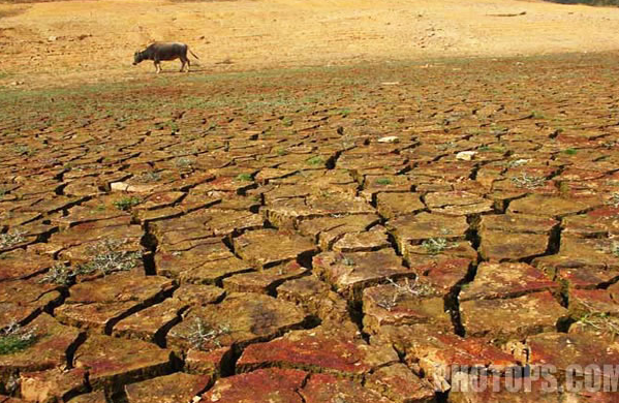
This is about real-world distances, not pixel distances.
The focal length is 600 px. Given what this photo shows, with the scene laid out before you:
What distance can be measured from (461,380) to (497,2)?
27898 mm

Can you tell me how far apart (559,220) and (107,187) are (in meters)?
3.16

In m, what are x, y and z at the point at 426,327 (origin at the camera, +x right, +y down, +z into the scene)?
(0.44, 0.47, 2.28)

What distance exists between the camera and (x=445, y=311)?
239cm

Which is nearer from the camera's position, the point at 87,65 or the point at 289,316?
the point at 289,316

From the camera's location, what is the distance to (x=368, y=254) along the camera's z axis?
2976 mm

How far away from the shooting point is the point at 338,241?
3.16 meters

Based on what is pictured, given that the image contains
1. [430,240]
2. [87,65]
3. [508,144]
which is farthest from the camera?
[87,65]

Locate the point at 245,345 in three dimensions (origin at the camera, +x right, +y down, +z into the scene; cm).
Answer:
(-24, 53, 221)

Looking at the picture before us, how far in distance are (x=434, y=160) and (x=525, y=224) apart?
1644 mm

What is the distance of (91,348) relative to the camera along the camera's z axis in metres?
2.22

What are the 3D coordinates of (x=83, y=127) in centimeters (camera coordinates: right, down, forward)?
(-289, -94, 754)

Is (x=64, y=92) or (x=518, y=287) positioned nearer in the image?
(x=518, y=287)

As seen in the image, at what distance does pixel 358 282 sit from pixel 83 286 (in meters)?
1.27

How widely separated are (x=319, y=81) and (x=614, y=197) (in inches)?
349

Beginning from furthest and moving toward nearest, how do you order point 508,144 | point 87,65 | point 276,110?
point 87,65 → point 276,110 → point 508,144

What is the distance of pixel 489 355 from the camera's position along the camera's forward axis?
2.09 m

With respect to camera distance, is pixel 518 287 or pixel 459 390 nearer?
pixel 459 390

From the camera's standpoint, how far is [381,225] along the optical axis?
11.1 ft

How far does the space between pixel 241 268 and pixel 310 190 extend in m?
1.33

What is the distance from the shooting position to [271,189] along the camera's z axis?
4.24 meters

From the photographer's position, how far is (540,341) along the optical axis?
2.16 metres

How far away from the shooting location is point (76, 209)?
3.99m
